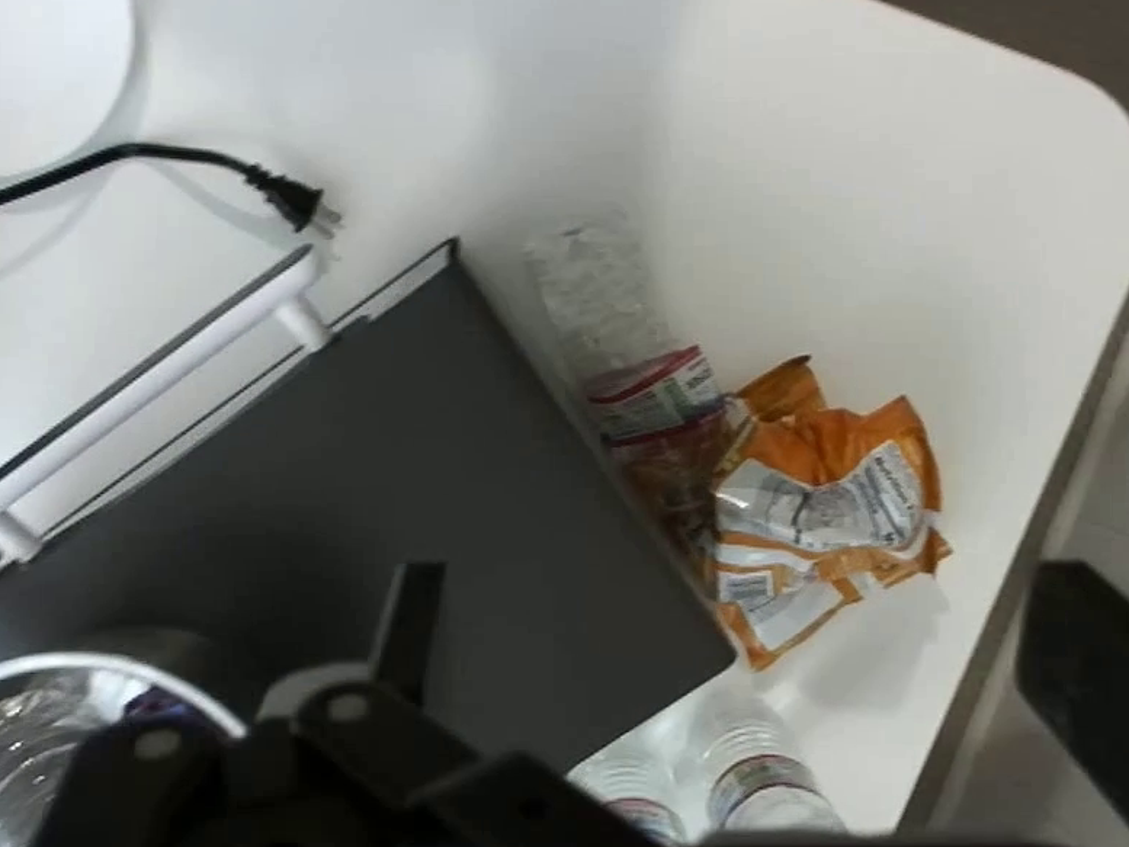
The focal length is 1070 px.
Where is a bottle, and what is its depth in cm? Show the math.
Position in the image: (740, 760)
Endpoints: (706, 795), (794, 745)
Apparent size = sqrt((794 - 706)^2 + (795 - 745)^2) = 101 px
True size: about 5.5 cm
Depth = focal length * true size / apparent size = 1070 * 5.5 / 101 = 58.3 cm
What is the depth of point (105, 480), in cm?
63.4
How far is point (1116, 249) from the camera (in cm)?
60.0
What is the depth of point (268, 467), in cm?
42.4
